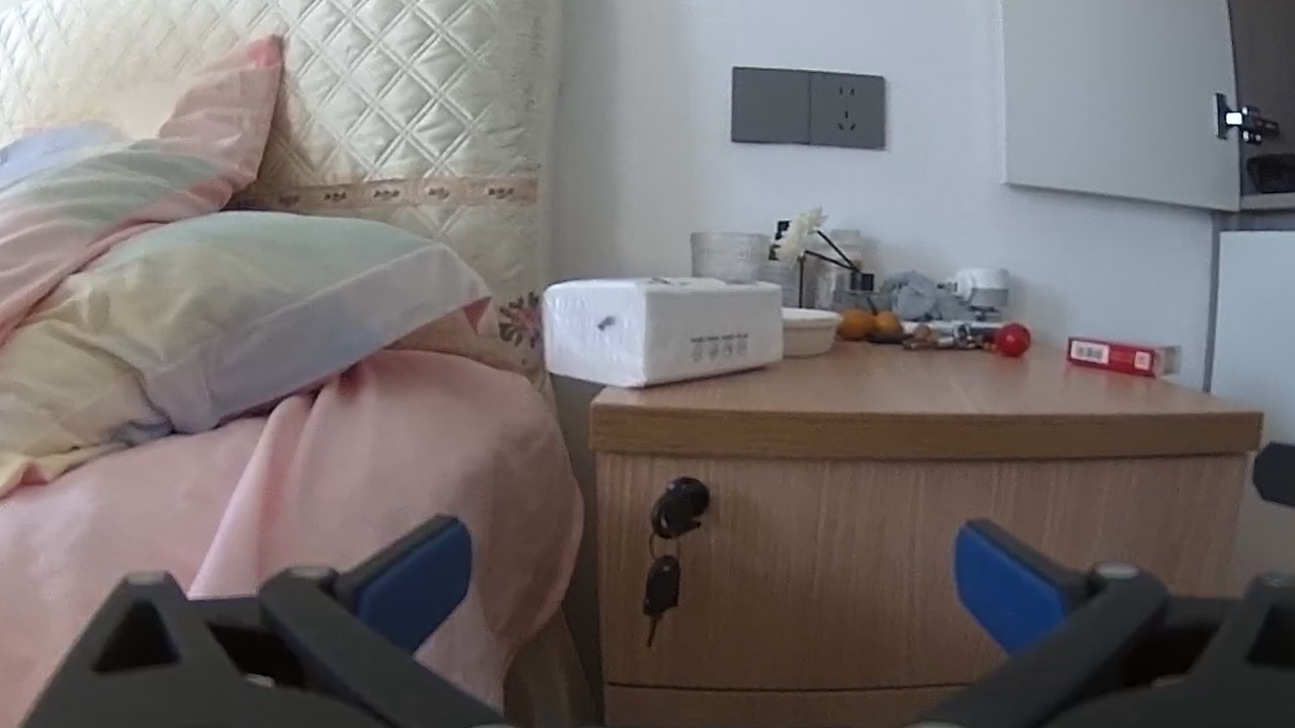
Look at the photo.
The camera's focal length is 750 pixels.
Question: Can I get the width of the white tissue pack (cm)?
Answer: 5.8

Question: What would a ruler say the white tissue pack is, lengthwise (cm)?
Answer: 15.5

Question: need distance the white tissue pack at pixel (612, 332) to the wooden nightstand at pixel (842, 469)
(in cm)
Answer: 14.7

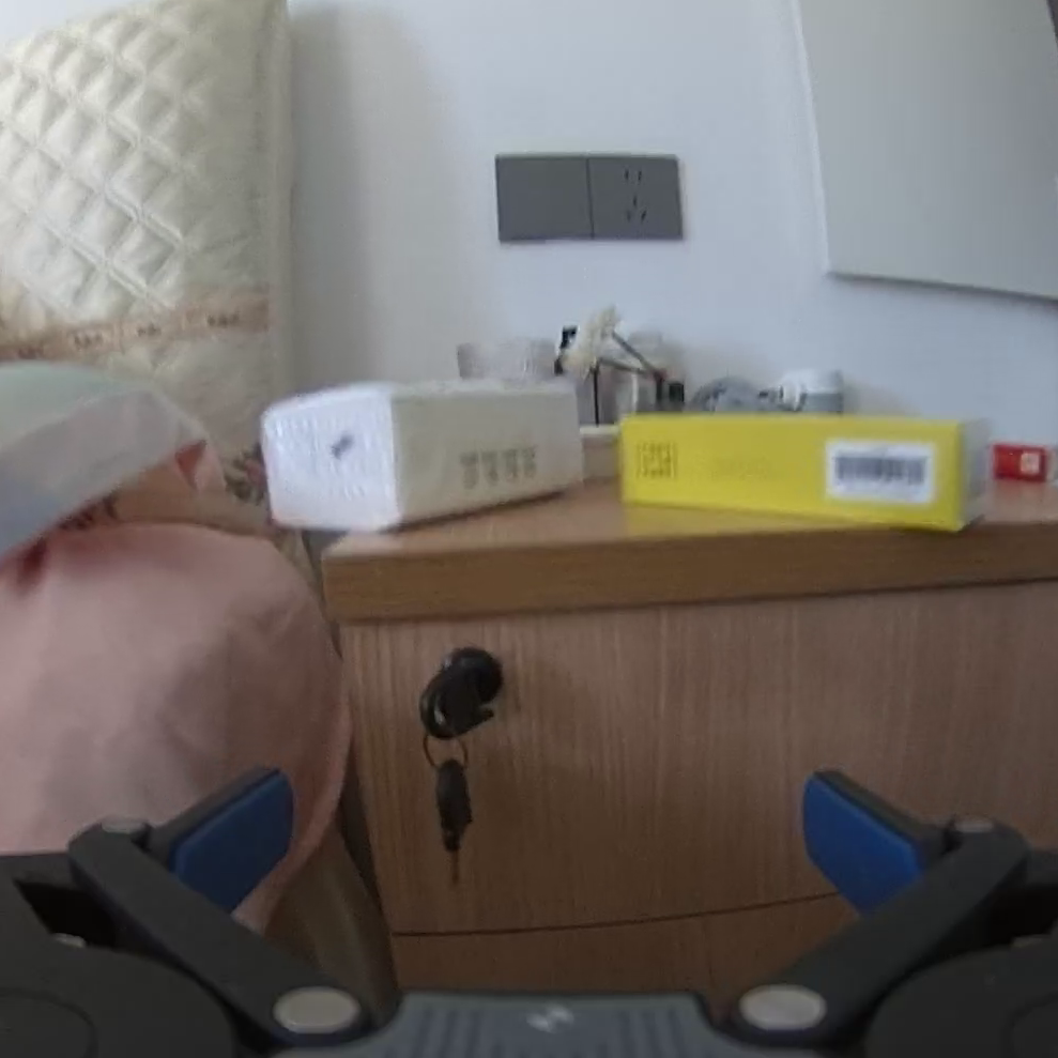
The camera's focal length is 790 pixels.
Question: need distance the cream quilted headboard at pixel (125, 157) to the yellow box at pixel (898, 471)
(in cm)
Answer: 59.3

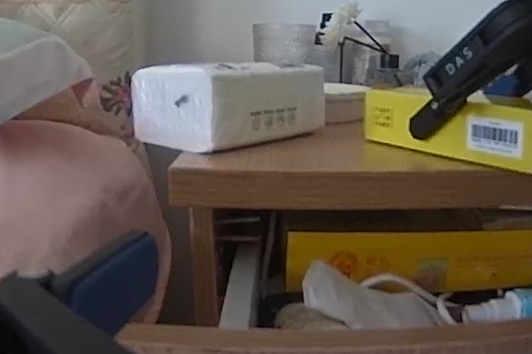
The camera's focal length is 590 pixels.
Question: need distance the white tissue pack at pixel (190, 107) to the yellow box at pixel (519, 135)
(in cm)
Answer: 21.9

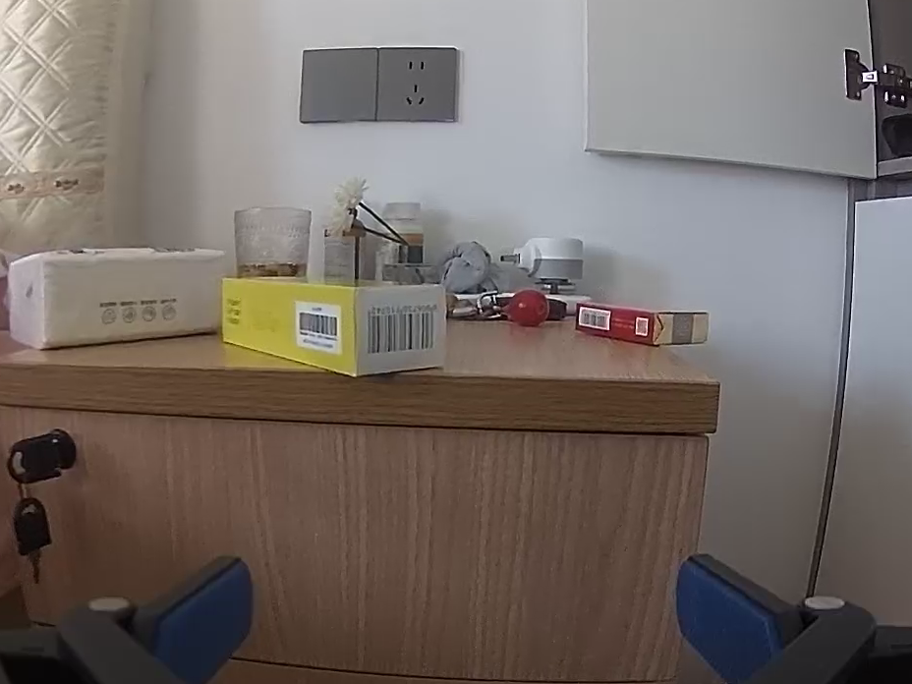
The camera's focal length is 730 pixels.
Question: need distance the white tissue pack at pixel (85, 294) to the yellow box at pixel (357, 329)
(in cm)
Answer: 20.3

